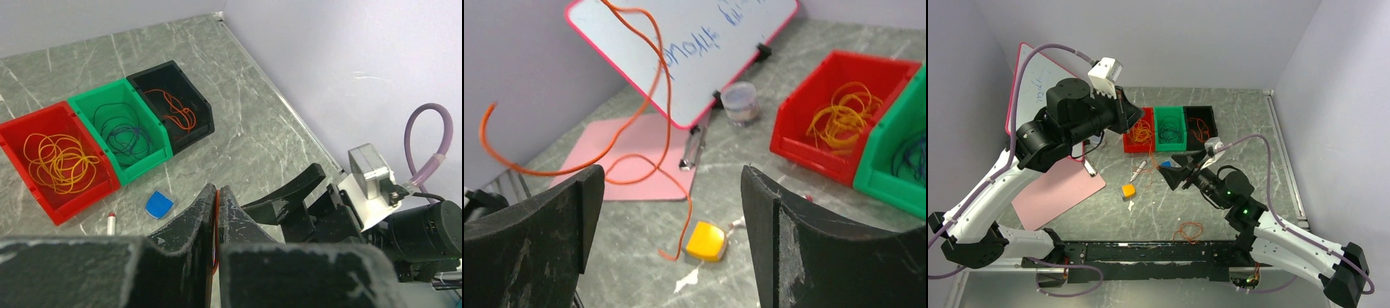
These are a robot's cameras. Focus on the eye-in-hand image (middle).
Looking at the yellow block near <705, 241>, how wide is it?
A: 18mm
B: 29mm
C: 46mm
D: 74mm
C
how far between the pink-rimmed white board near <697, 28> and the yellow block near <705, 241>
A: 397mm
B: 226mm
A
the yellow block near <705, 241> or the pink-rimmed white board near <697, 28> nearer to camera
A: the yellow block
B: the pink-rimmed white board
A
